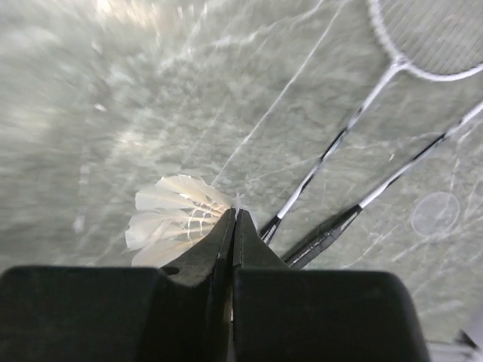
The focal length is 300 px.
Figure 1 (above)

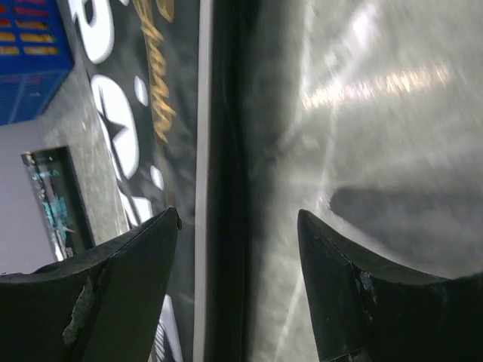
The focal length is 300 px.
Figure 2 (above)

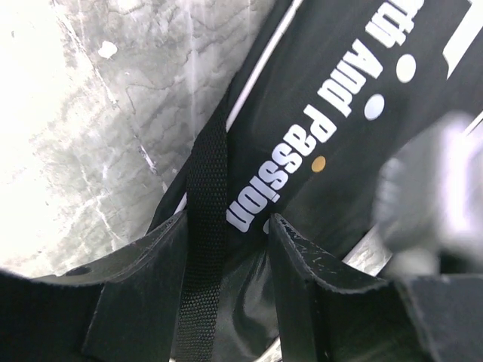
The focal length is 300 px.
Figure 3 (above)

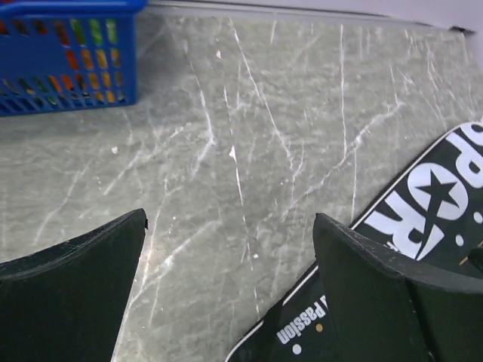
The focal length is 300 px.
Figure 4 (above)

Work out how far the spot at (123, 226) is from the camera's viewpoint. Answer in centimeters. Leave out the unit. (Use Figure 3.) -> 15.0
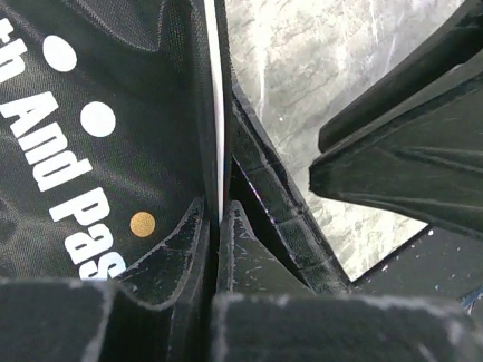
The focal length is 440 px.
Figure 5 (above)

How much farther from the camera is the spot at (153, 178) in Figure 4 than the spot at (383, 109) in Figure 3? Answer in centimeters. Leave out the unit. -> 28.0
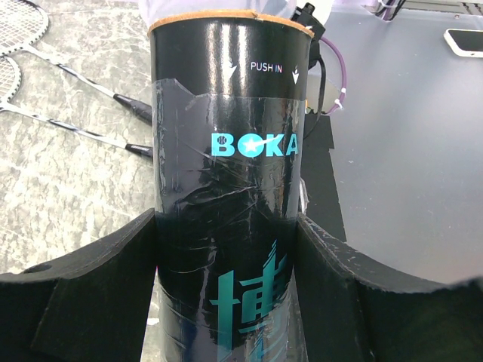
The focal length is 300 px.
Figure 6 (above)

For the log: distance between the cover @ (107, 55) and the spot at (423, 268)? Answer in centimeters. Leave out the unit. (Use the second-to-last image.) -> 22.6
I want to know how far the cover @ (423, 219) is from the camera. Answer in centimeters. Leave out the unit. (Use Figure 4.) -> 46.6
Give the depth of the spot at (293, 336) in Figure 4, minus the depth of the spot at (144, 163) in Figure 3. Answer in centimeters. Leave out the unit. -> 22.0
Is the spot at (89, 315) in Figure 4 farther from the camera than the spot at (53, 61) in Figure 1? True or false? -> False.
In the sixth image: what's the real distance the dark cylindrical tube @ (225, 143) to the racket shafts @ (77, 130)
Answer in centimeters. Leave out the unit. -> 41.5
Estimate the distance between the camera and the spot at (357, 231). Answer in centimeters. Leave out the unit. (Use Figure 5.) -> 25.9
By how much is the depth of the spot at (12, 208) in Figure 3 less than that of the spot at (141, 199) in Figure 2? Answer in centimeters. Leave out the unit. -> 12.2
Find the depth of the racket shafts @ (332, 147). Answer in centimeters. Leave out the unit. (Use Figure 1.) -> 34.0
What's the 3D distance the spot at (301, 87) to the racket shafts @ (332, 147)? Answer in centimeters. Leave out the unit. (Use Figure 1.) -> 7.8
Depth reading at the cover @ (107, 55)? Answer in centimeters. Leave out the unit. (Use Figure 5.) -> 18.0
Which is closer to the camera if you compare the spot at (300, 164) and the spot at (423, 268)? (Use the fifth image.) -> spot at (300, 164)
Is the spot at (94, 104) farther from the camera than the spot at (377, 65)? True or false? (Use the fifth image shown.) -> False.
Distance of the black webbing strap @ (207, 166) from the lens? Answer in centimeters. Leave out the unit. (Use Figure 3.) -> 14.1
